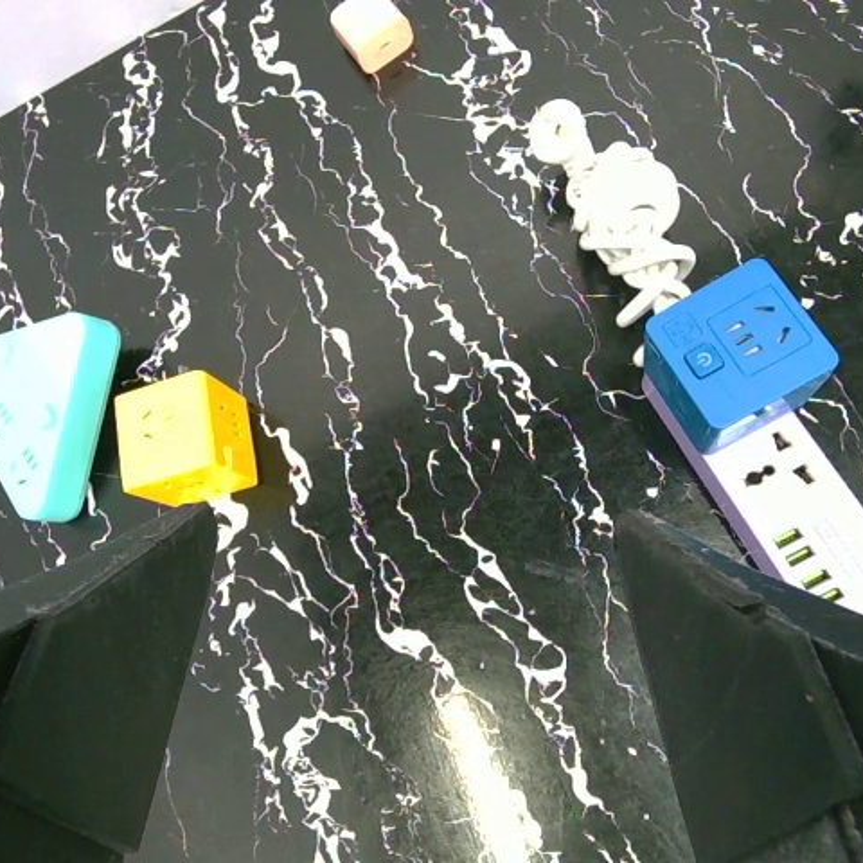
| gripper approach offset of the yellow socket cube located at x=184, y=427 | 177 millimeters |
| the blue socket block located at x=33, y=385 horizontal side vs hand | left |
| lens-to-white plug located at x=800, y=522 distance | 330 millimeters |
| lateral correction for the yellow socket cube located at x=184, y=427 | 135 millimeters left |
| left or right from the gripper to the white plug located at x=800, y=522 | right |
